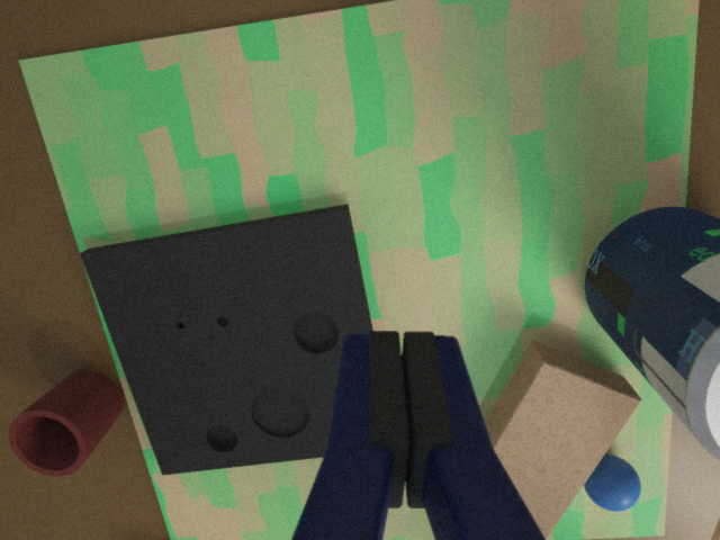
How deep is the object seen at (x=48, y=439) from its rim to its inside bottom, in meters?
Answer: 0.039 m
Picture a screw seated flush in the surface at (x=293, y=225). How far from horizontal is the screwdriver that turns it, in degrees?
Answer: 90°
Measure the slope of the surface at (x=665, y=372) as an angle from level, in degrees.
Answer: 90°
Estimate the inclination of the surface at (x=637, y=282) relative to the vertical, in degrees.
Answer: 0°
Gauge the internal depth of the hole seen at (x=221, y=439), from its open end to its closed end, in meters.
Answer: 0.007 m
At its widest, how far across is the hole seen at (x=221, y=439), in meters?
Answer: 0.019 m
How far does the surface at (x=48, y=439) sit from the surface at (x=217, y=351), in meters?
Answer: 0.110 m
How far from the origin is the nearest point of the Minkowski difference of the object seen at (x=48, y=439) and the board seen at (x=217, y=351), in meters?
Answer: 0.012 m
